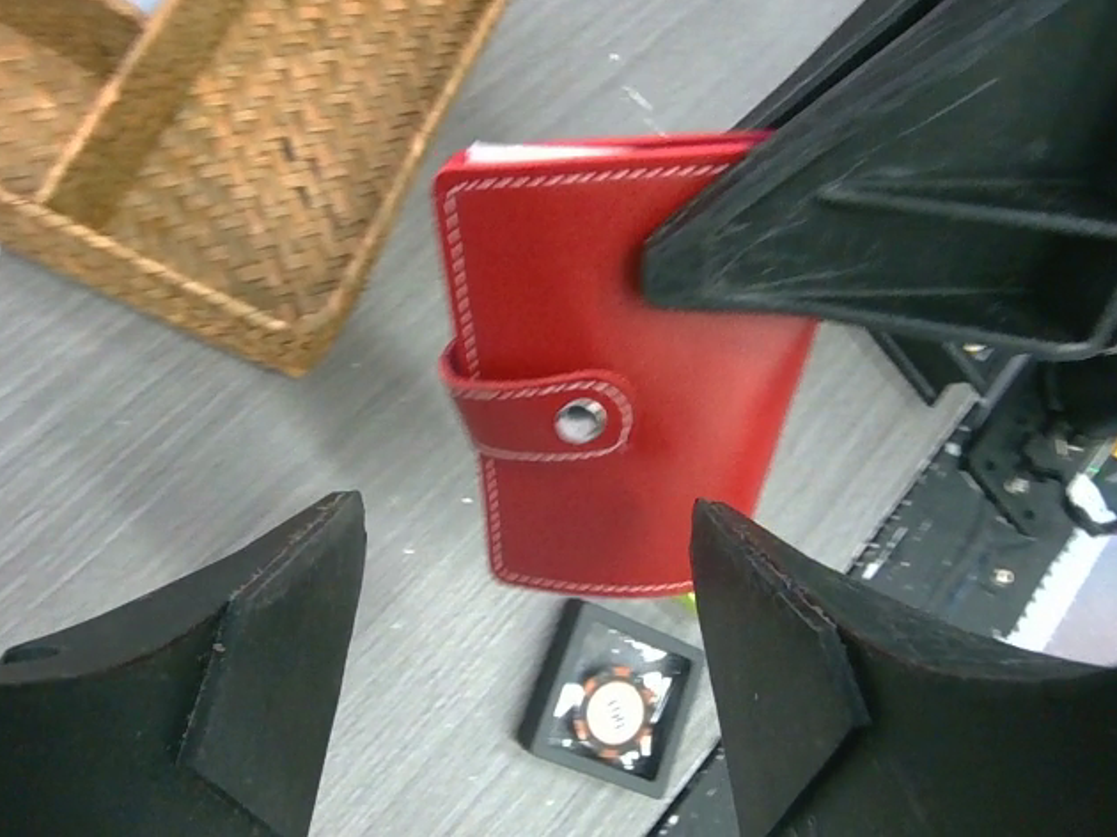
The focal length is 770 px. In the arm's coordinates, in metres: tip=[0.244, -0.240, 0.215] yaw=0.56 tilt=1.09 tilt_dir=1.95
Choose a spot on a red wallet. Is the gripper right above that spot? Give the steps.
Red wallet: at (623, 398)
Going straight down, the gripper lands at: (382, 538)
Offset right in the picture ≈ 0.023 m
Offset up in the picture ≈ 0.024 m
Picture right, in the arm's axes = (cos(yaw), sin(yaw)) = (cos(0.56), sin(0.56)) = (0.847, 0.531)
Picture up, in the arm's axes = (-sin(yaw), cos(yaw)) = (-0.531, 0.847)
Move = offset right · picture right + offset up · picture up = 0.023 · (0.847, 0.531) + 0.024 · (-0.531, 0.847) = (0.007, 0.033) m
Target = tip + move = (0.244, -0.240) + (0.007, 0.033) = (0.251, -0.207) m
Length of the move = √(0.007² + 0.033²) = 0.034 m
Lined up (within 0.02 m)? 0.034 ≥ 0.02, so no
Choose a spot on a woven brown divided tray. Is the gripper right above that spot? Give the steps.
Woven brown divided tray: at (179, 149)
Going straight down, the gripper lands at: (382, 538)
Offset right in the picture ≈ -0.093 m
Offset up in the picture ≈ 0.164 m
Picture right, in the arm's axes = (cos(yaw), sin(yaw)) = (cos(0.56), sin(0.56)) = (0.847, 0.531)
Picture up, in the arm's axes = (-sin(yaw), cos(yaw)) = (-0.531, 0.847)
Move = offset right · picture right + offset up · picture up = -0.093 · (0.847, 0.531) + 0.164 · (-0.531, 0.847) = (-0.166, 0.090) m
Target = tip + move = (0.244, -0.240) + (-0.166, 0.090) = (0.078, -0.150) m
Length of the move = √((-0.166)² + 0.090²) = 0.189 m
Lined up (within 0.02 m)? 0.189 ≥ 0.02, so no
